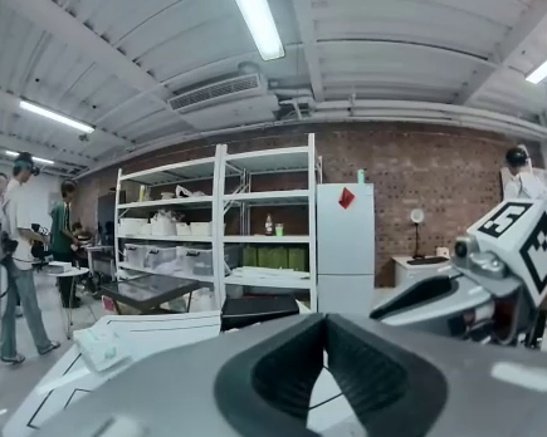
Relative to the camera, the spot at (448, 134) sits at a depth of 1.80 metres.
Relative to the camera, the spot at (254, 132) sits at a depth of 2.75 metres.
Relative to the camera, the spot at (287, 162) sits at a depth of 2.18 metres.
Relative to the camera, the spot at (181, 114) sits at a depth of 2.44 metres.
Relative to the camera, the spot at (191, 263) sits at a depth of 2.12 metres.
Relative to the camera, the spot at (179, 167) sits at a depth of 2.36 metres.
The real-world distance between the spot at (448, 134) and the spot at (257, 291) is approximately 3.47 metres.
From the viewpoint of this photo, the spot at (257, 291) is 2.47 metres away.
